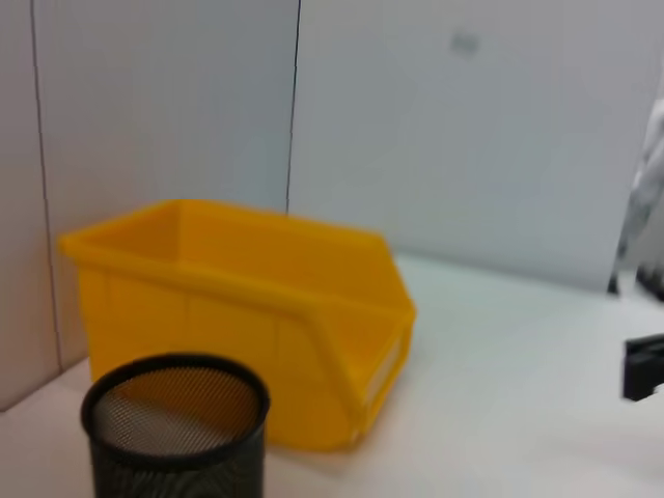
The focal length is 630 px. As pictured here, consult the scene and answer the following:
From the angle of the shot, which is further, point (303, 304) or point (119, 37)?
point (119, 37)

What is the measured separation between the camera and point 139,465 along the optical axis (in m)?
0.253

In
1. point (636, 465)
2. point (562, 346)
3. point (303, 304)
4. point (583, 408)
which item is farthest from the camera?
point (562, 346)

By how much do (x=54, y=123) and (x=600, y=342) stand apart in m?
0.503

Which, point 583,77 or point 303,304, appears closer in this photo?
point 303,304

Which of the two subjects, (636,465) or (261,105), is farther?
(261,105)

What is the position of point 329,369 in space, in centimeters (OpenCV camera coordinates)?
(0.3, 7.0, 37.5)

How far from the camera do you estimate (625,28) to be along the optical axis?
64.9 cm

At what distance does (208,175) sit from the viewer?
24.71 inches

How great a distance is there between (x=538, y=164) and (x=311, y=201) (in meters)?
0.281

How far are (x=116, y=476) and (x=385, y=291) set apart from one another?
0.270 meters

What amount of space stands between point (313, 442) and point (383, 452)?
5.2 centimetres

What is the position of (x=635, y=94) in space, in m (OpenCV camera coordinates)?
(0.324, -0.164, 0.665)

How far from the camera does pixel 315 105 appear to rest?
2.552 ft

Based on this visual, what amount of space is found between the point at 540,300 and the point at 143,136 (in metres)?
0.439

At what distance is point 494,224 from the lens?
75.7 centimetres

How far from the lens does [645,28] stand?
0.643m

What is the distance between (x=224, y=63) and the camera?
2.021ft

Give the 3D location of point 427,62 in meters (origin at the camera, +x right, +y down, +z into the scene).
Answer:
(0.117, -0.215, 0.721)

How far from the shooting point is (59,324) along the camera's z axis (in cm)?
47.5

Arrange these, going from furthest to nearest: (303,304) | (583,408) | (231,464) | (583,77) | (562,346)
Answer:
(583,77) → (562,346) → (583,408) → (303,304) → (231,464)

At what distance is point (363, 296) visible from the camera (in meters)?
0.495

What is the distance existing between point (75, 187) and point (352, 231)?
0.673 feet
